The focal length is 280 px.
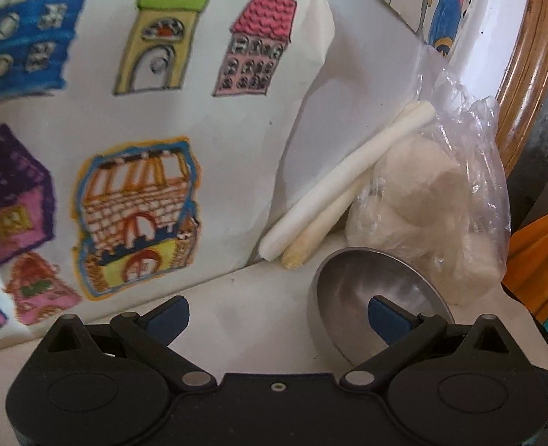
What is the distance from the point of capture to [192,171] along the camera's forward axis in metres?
0.152

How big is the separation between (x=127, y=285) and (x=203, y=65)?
0.140 m

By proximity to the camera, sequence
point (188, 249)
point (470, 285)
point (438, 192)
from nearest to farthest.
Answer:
1. point (188, 249)
2. point (438, 192)
3. point (470, 285)

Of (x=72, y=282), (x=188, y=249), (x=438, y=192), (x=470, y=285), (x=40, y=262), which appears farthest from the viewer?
(x=470, y=285)

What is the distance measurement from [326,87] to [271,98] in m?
0.050

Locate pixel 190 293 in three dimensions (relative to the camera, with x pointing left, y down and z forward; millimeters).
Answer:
(63, 52, 198)

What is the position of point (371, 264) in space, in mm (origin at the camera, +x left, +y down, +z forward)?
(-81, 34, 222)

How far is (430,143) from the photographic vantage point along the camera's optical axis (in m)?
0.219

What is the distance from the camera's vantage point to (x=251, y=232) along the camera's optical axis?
217mm

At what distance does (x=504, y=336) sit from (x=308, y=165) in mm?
187

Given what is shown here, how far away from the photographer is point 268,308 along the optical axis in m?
0.211

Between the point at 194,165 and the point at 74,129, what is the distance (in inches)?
2.82

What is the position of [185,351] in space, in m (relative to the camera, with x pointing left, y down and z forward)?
(0.058, 0.083, 0.163)

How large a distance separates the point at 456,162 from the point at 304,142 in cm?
13.8

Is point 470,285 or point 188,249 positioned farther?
point 470,285

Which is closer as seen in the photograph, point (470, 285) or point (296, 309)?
point (296, 309)

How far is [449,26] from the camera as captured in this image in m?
0.218

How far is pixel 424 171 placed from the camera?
207 mm

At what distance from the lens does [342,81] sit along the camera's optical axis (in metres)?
0.184

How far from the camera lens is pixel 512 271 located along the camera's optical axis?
49.4 cm

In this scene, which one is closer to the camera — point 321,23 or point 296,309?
point 321,23

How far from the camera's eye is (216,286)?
212 millimetres

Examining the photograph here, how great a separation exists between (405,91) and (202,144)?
0.729 feet
